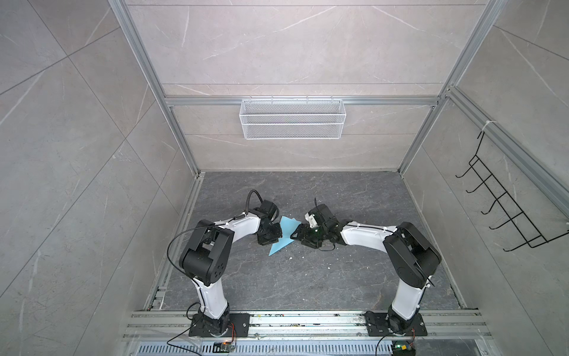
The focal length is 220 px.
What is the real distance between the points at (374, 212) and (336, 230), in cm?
45.5
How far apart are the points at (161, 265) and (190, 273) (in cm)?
54.0
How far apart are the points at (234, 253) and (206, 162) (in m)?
0.58
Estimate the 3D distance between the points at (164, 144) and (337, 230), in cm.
84.8
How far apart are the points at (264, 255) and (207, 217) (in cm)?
34.9
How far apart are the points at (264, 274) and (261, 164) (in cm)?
62.0
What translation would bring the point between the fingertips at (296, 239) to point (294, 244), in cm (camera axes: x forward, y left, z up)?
3.3, 0.7, -2.7
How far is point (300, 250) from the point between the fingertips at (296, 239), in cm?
5.3
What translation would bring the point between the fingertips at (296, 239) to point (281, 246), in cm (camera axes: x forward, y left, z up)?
1.3, 6.5, -3.4
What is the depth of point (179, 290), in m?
0.83
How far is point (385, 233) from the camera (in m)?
0.55
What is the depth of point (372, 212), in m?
1.06
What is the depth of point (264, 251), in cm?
92.7
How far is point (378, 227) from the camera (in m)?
0.59
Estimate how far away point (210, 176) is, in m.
1.22
